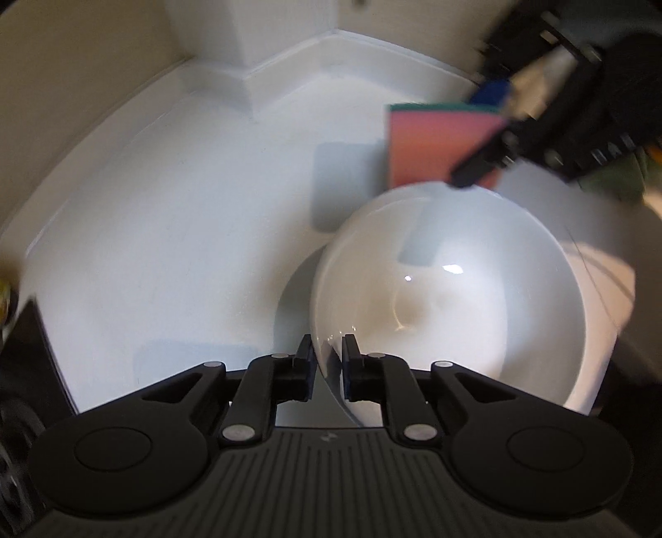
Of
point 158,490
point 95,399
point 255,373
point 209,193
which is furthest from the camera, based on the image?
point 209,193

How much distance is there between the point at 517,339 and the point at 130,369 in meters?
0.25

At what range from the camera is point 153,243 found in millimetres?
200

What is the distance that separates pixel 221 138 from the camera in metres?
0.24

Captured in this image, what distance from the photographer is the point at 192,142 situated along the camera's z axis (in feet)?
0.79

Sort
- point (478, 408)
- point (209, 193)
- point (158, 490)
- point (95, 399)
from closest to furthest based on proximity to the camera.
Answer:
point (158, 490) < point (478, 408) < point (95, 399) < point (209, 193)

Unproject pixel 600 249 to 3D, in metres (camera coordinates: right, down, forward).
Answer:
(0.222, -0.021, 0.187)

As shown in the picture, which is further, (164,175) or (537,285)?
(164,175)

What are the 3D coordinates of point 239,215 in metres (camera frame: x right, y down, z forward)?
(-0.066, -0.041, 0.207)

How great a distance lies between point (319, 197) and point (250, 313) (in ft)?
0.30

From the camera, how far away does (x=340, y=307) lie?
169 millimetres

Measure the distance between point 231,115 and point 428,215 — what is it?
0.665 feet

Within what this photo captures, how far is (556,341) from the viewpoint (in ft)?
0.49

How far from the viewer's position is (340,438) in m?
0.06

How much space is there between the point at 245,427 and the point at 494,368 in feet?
0.55

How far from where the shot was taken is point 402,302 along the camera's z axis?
0.618 ft

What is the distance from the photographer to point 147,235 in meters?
0.20

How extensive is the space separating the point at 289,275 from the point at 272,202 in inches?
2.24

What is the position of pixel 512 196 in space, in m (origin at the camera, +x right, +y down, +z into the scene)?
(0.140, -0.061, 0.209)

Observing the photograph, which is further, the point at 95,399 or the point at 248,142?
the point at 248,142

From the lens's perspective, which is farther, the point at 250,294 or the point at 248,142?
the point at 248,142

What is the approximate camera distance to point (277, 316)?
177mm

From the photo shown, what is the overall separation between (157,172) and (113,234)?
0.07 metres
